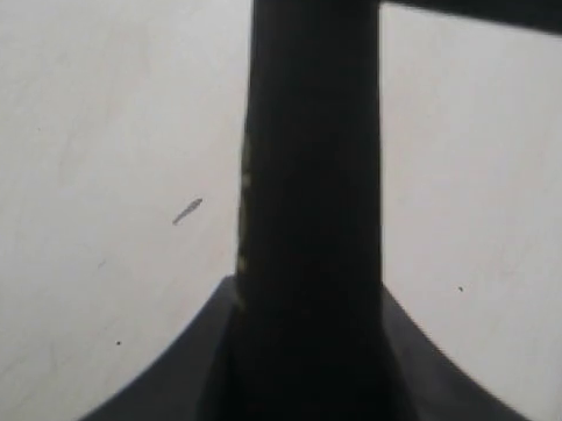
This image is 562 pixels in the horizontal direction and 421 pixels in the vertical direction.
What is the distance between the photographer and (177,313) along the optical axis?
20.9 cm

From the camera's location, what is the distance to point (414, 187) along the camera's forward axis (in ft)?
0.852

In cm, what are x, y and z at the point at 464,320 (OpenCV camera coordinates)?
(8.4, 5.0, 26.6)

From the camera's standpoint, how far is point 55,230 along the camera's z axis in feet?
0.636

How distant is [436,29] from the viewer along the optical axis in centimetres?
27.3

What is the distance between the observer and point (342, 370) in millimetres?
82

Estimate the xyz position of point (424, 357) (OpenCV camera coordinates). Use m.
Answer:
(0.020, 0.021, 0.083)

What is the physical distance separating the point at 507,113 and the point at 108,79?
0.197 m

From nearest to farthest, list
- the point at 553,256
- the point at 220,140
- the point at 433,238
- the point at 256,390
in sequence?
the point at 256,390, the point at 220,140, the point at 433,238, the point at 553,256

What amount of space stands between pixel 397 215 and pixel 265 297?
18.0 centimetres

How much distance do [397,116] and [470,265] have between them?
3.08 inches

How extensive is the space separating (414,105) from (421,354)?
0.649ft

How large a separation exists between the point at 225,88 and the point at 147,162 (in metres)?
0.043

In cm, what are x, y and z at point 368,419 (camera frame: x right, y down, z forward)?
(1.0, 2.4, 7.0)

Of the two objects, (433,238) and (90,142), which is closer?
(90,142)

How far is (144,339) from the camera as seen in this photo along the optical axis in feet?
0.669

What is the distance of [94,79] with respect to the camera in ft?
0.664

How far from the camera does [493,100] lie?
285 mm

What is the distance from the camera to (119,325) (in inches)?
7.90

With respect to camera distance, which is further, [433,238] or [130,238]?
[433,238]

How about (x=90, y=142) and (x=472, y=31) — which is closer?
(x=90, y=142)

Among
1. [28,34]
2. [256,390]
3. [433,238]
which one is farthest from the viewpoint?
[433,238]

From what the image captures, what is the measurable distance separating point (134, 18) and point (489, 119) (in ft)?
0.581
